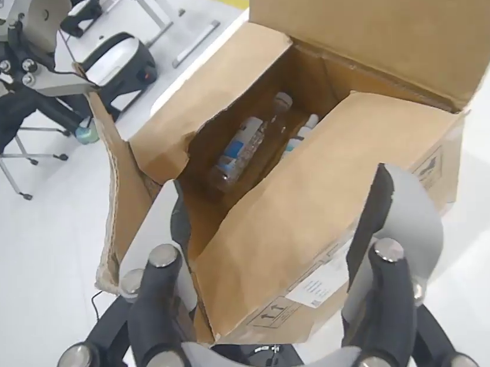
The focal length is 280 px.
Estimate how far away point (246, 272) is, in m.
0.21
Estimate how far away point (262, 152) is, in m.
0.42
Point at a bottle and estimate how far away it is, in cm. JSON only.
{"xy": [252, 132], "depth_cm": 40.5}
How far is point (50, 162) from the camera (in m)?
2.20
